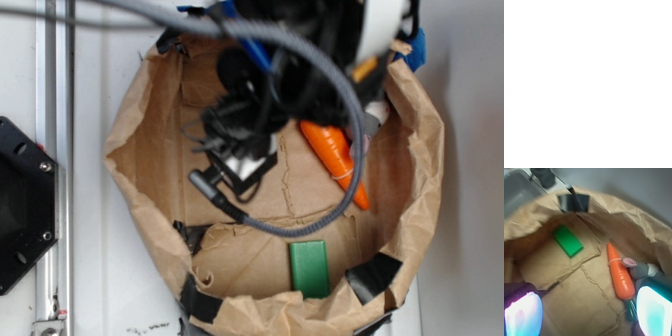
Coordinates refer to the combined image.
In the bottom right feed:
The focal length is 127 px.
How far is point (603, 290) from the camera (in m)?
0.207
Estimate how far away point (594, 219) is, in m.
0.239
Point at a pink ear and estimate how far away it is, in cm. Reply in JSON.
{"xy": [629, 262], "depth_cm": 17.8}
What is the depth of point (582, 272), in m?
0.219
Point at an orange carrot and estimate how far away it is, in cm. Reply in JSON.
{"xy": [619, 275], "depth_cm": 19.6}
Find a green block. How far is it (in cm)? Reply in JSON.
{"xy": [567, 240], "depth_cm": 22.9}
